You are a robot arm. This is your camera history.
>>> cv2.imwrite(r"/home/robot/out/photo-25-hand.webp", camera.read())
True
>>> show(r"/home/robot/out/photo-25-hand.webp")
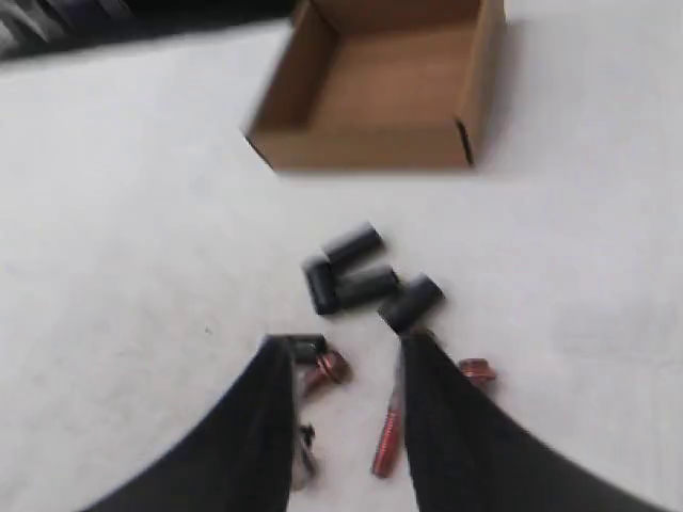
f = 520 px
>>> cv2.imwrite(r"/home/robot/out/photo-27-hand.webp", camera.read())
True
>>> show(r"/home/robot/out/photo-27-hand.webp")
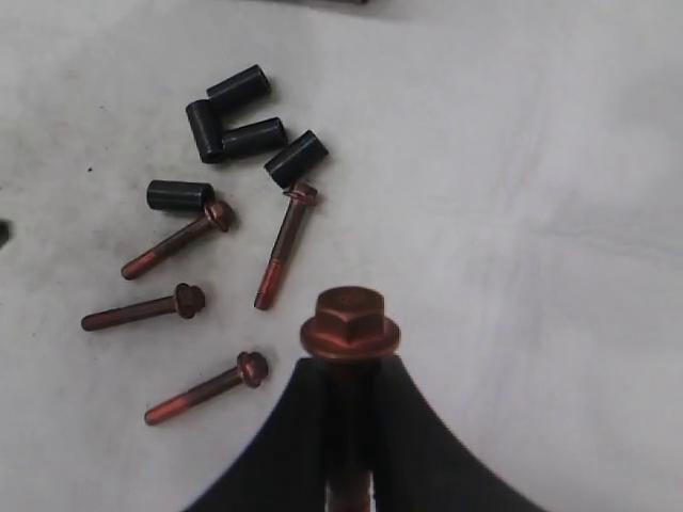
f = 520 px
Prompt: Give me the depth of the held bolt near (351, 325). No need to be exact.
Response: around 93 millimeters

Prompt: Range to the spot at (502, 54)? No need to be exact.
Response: around 286 millimeters

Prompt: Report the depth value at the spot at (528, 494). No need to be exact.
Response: around 253 millimeters

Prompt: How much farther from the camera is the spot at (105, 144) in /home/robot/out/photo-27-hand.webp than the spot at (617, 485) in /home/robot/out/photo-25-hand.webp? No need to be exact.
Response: 105 millimeters

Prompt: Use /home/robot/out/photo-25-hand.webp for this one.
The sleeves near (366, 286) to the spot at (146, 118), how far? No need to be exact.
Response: around 279 millimeters

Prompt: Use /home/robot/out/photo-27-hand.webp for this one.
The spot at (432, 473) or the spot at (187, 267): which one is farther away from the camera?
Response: the spot at (187, 267)

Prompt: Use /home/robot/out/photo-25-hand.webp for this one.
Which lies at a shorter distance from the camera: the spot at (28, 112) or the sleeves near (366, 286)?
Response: the sleeves near (366, 286)

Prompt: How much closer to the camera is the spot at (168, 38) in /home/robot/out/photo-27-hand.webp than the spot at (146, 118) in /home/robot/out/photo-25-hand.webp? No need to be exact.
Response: 131 millimeters

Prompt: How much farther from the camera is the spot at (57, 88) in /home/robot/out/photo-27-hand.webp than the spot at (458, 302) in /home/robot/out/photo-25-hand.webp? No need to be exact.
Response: 55 millimeters

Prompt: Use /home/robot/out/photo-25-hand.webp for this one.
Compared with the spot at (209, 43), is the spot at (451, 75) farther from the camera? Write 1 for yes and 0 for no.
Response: 0

